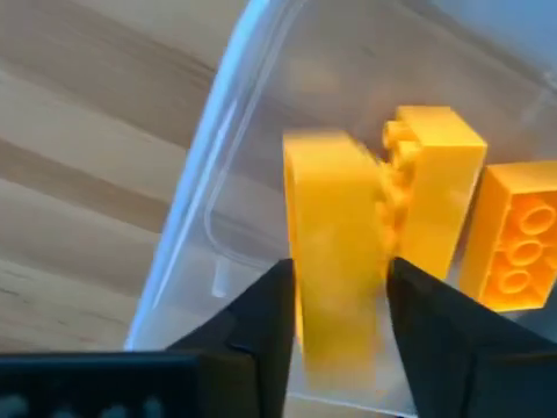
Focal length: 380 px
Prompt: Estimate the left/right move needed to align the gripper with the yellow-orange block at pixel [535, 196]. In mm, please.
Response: 70 to the right

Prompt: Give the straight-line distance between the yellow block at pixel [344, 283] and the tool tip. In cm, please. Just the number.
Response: 0.5

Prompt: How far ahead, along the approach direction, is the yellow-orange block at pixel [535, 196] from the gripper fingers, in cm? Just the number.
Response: 3.1

